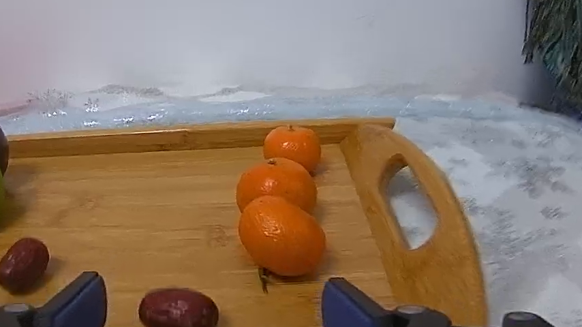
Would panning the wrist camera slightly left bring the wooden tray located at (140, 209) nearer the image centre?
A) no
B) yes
B) yes
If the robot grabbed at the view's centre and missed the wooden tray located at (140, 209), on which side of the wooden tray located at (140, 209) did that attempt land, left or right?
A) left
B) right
B) right
